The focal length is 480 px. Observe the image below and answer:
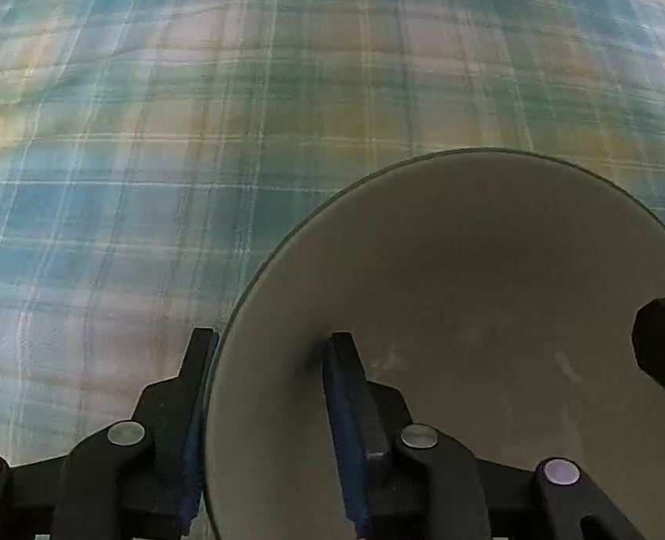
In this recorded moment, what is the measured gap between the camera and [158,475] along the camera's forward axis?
7.2cm

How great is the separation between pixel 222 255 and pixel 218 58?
4.34 inches

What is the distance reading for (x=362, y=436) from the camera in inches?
3.25

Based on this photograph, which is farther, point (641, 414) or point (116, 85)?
point (116, 85)

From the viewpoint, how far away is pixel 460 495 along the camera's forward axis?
6.8 cm

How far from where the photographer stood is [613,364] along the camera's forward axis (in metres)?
0.122

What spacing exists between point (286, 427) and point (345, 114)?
155 mm

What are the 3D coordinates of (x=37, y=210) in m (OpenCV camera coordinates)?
(-0.137, -0.026, 0.192)

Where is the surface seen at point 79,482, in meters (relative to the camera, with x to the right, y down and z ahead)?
(-0.038, 0.034, 0.062)

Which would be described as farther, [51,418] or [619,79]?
[619,79]

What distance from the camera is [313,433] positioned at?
11.7 cm

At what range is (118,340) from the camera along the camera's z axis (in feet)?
0.577

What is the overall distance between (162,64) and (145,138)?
0.161ft

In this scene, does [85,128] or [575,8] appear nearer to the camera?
[85,128]

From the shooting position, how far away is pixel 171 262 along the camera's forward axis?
7.40 inches

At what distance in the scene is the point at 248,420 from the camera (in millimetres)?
95

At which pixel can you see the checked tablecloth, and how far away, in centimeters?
(263, 64), 22.5 centimeters

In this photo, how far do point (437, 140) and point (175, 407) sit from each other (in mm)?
173
